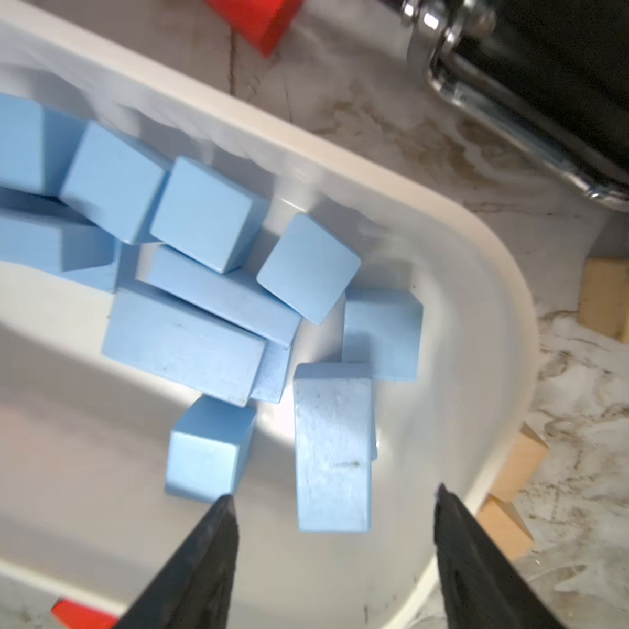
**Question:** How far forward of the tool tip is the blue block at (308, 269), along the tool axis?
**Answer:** 6.3cm more.

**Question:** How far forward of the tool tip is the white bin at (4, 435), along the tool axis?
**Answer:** 5.3cm more.

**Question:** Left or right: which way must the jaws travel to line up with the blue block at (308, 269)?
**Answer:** Easy: left.

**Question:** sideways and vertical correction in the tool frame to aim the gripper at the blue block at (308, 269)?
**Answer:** Shift 1.2cm to the left and 4.2cm up.

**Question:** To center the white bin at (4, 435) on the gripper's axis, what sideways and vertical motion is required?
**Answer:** Move 14.9cm to the left and 2.8cm down.

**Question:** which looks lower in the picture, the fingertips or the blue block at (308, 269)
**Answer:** The fingertips are lower in the picture.

